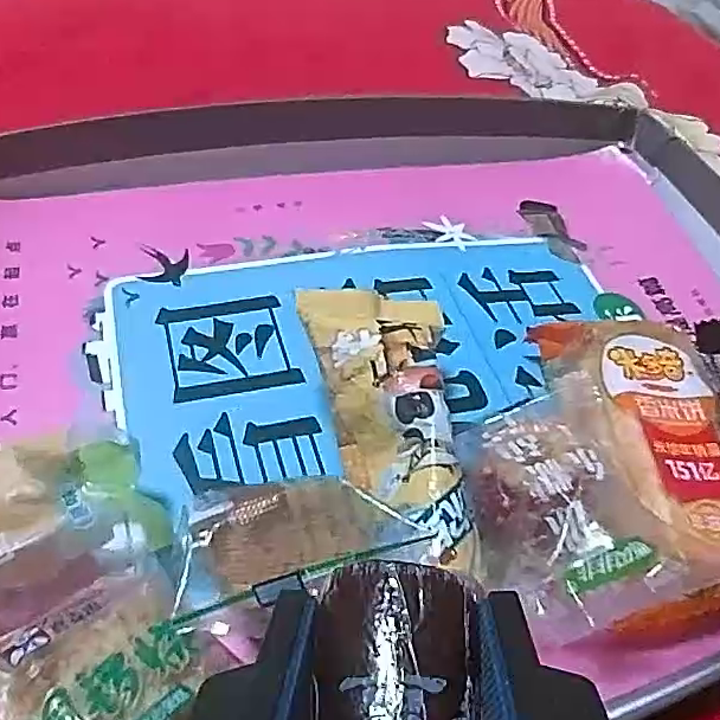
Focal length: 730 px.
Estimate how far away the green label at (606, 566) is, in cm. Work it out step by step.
Actual size ≈ 2.0 cm
Edges: (563, 582), (654, 549)
Apparent size = √((654 - 563)² + (582 - 549)²) = 97 px
Distance from the camera = focal length · actual size / apparent size = 730 · 2.0 / 97 = 15.1 cm
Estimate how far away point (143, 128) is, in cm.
23.3
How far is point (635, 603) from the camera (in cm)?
14.8
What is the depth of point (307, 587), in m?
0.129
